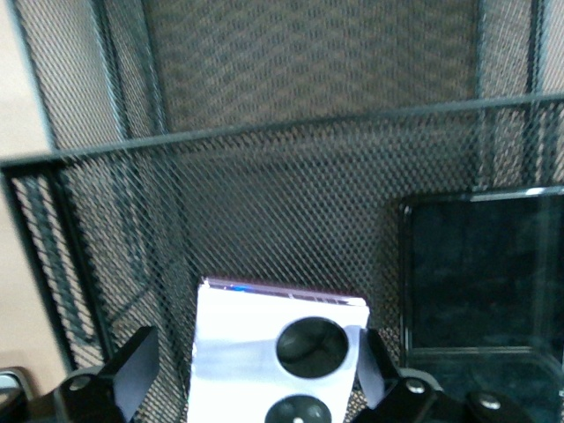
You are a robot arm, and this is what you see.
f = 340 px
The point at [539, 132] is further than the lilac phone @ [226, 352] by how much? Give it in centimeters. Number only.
5.1

